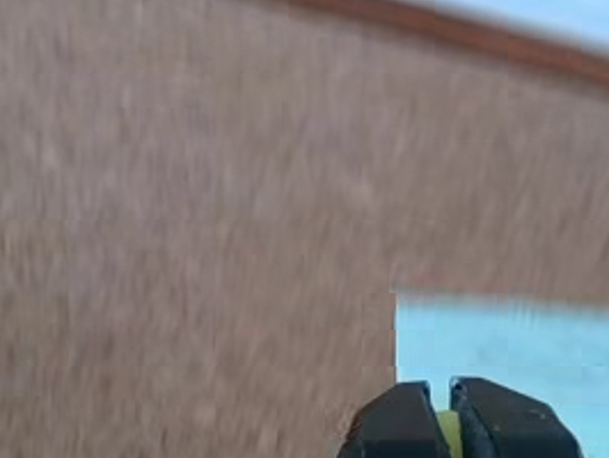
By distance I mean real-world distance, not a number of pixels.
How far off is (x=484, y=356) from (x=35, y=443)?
0.247 feet

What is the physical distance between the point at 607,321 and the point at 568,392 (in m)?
0.034

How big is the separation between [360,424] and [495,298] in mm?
97

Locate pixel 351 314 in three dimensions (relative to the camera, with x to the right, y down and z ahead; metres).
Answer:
(0.009, 0.016, 0.171)

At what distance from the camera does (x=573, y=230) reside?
0.191 m

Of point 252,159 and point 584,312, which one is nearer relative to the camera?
point 584,312

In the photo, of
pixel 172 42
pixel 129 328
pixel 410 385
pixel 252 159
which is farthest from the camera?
pixel 172 42

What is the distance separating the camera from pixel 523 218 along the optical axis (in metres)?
0.193

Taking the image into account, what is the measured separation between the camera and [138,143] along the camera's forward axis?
0.204m

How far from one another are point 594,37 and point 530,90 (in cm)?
5.9

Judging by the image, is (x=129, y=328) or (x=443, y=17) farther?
(x=443, y=17)

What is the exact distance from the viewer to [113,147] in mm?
202

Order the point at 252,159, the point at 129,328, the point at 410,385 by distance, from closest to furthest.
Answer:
the point at 410,385 → the point at 129,328 → the point at 252,159

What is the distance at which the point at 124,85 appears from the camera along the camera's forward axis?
219 mm

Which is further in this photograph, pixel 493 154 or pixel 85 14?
pixel 85 14

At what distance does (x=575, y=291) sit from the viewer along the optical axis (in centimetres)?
17.8

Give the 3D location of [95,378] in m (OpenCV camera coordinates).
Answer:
(-0.036, 0.026, 0.157)

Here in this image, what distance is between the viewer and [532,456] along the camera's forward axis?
75 millimetres

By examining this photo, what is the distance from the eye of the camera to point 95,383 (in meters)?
0.156

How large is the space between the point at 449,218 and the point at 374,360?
4.3 centimetres

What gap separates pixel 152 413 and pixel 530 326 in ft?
0.225

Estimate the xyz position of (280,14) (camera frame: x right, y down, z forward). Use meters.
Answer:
(-0.006, -0.056, 0.246)

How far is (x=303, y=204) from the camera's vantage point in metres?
0.192
